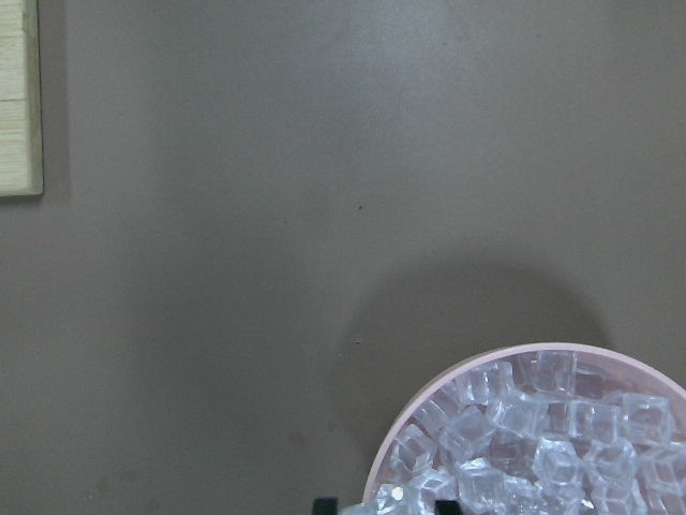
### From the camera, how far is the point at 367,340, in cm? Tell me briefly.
Along the camera's viewing axis, the point at 367,340 is 35.3 centimetres out.

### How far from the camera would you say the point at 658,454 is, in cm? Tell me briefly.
The point at 658,454 lies at roughly 27.5 centimetres from the camera.

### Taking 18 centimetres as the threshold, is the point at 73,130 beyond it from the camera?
yes

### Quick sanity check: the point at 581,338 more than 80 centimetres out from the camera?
no

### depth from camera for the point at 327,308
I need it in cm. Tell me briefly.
Seen from the camera, the point at 327,308 lies at a depth of 35.4 centimetres.

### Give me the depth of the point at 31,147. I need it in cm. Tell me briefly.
In camera coordinates, the point at 31,147 has a depth of 34.7 centimetres.

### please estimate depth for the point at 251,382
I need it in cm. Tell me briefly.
The point at 251,382 appears at a camera distance of 35.6 centimetres.

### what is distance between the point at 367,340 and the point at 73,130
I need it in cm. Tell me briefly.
The real-world distance between the point at 367,340 and the point at 73,130 is approximately 26.2 centimetres.

